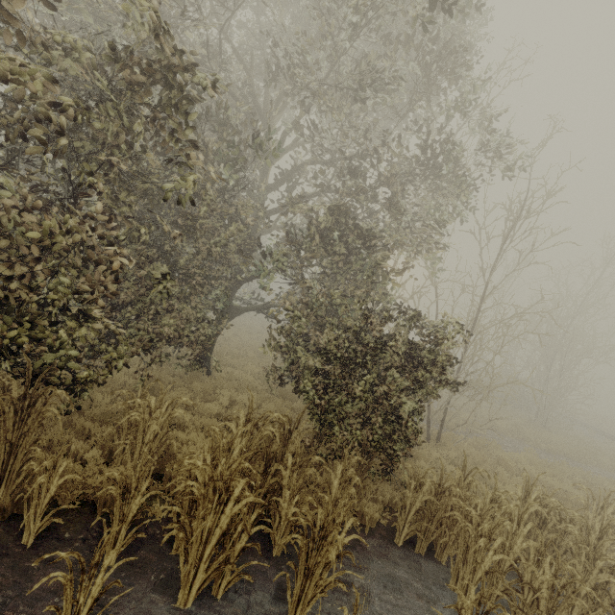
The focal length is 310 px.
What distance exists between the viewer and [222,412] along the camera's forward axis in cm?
862

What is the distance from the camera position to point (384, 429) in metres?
6.55

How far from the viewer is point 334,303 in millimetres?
8219

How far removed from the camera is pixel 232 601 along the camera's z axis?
385 centimetres

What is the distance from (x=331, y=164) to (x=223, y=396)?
872 centimetres

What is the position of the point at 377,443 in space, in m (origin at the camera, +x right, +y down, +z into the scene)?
(1.46, 2.85, 6.45)

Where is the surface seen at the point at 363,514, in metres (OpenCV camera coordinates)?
(1.11, 4.07, 6.05)

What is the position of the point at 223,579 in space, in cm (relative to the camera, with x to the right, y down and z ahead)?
(-104, 336, 379)

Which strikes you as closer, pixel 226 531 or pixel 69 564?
pixel 69 564

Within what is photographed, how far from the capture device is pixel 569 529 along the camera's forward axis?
5.67 meters

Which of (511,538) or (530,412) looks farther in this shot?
(530,412)

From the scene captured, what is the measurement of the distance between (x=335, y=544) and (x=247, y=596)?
54.8 inches

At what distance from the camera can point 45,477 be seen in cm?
357

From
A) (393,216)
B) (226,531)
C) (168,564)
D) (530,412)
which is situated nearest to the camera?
(226,531)

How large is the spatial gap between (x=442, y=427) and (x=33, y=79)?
12779mm

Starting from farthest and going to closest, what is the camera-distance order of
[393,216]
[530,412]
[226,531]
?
[530,412]
[393,216]
[226,531]

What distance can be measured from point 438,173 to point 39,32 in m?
8.76

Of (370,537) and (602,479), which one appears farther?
(602,479)

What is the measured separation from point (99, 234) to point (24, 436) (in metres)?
2.80

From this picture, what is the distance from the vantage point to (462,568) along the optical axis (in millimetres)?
5039

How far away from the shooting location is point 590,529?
5.48 metres

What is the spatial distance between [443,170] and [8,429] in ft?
33.4

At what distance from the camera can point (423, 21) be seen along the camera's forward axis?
557 centimetres
